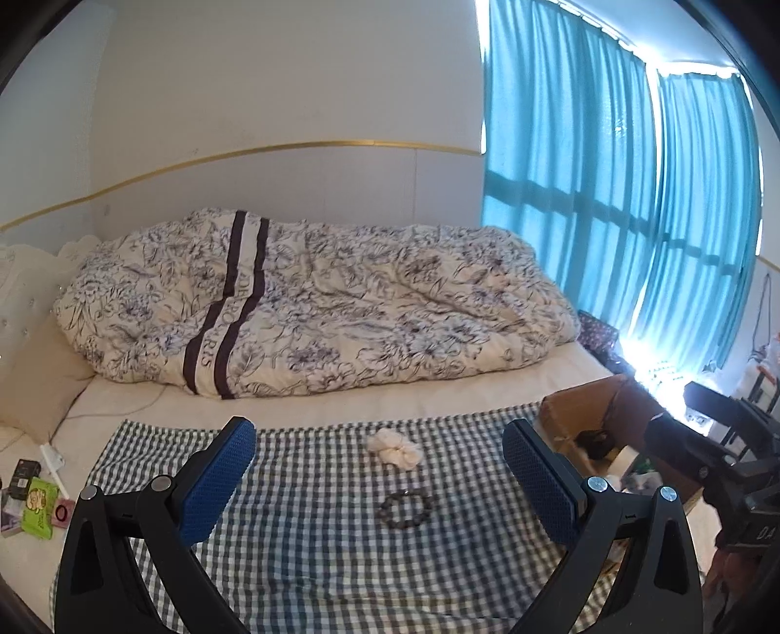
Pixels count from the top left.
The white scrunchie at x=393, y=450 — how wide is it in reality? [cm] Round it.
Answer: 6
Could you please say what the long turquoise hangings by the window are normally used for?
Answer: Blocking light and giving privacy
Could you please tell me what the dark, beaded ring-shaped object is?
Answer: A beaded bracelet
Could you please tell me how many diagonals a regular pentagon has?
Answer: A regular pentagon has five diagonals.
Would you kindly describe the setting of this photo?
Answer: It is a bedroom, seen from over a bed.
